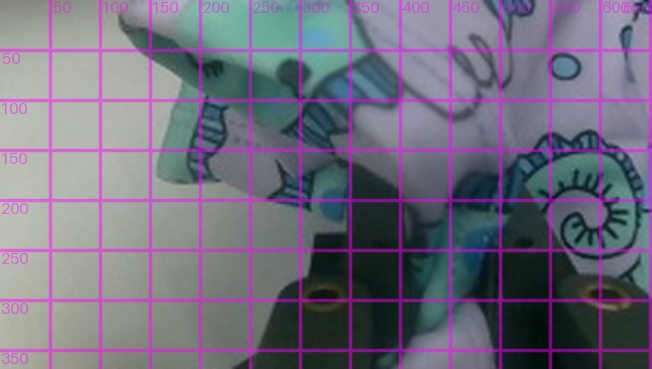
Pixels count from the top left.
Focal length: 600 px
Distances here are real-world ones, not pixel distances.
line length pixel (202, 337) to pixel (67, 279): 4 centimeters
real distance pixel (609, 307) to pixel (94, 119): 15 centimeters
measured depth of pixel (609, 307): 7 centimeters
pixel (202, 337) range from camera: 14 centimeters
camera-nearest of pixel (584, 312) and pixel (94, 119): Pixel (584, 312)
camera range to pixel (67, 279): 15 centimeters
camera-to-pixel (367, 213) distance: 8 centimeters
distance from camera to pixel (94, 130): 17 centimeters
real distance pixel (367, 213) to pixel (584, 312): 3 centimeters
